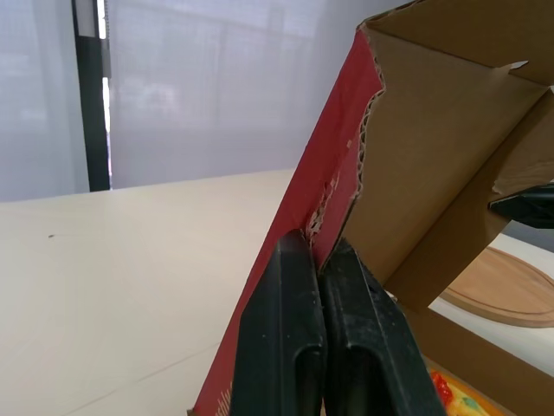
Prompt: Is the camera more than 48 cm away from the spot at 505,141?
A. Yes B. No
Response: B

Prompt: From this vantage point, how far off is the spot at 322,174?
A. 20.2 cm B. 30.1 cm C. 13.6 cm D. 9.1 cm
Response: D

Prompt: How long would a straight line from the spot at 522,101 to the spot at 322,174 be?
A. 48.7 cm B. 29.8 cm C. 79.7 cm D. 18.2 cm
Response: D

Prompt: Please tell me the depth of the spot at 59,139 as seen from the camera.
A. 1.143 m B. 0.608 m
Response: B

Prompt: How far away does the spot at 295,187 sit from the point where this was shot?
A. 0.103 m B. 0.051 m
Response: A

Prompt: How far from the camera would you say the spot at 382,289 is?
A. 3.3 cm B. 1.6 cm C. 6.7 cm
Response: C

